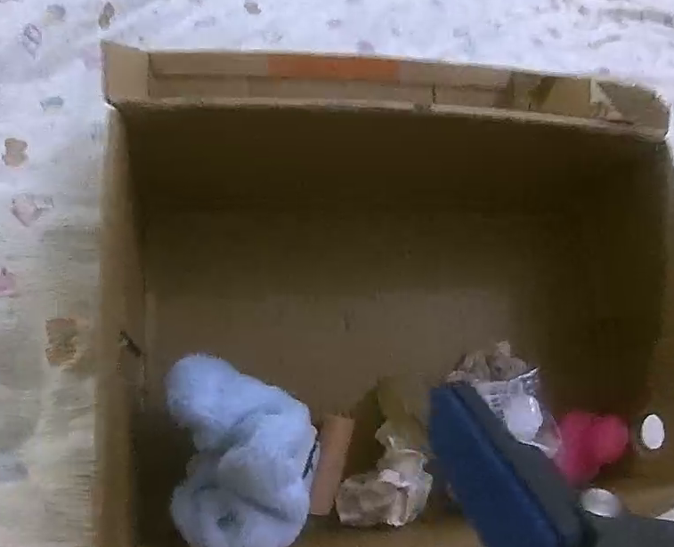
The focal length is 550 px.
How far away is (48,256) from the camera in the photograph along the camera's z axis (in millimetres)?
293

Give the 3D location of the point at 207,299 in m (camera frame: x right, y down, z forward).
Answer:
(-0.067, 0.014, 0.277)

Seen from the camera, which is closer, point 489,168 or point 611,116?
point 489,168

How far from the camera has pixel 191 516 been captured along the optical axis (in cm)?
19.8

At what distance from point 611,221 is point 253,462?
249mm

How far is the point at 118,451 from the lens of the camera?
0.18m

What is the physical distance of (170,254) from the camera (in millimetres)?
278

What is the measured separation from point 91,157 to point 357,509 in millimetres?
288

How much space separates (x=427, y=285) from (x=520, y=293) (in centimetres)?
6.3

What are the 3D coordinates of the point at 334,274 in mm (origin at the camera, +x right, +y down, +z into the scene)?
(-1, 1, 297)

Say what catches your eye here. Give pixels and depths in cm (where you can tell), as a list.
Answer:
- cardboard box [123, 243]
- tan roll [337, 462]: 26.0 cm

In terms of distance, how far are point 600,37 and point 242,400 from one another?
70.7 centimetres

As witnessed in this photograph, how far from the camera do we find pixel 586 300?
1.078ft

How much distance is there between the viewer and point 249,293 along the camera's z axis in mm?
283

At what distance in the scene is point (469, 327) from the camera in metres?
0.31

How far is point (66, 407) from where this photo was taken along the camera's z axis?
257 millimetres

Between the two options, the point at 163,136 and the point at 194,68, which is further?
the point at 194,68

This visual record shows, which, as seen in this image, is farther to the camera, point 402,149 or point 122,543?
point 402,149
